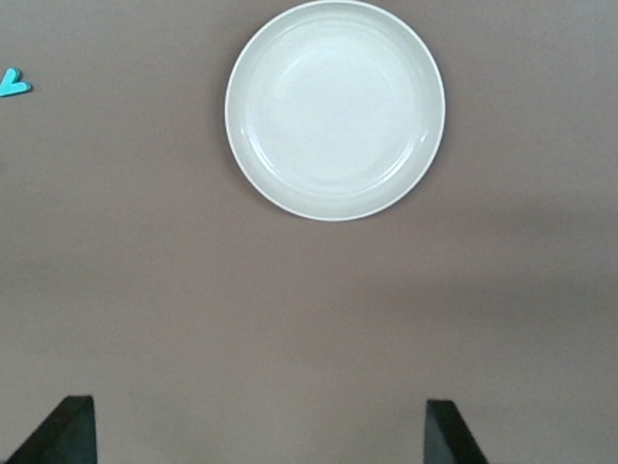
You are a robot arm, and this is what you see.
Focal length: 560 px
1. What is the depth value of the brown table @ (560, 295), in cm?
57.7 centimetres
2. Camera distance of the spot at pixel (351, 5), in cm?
47.8 centimetres
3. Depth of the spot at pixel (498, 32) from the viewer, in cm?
50.3 centimetres
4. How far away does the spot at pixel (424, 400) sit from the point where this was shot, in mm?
615 millimetres
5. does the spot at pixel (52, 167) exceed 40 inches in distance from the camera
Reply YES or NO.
NO
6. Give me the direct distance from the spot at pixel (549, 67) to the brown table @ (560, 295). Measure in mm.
229 millimetres
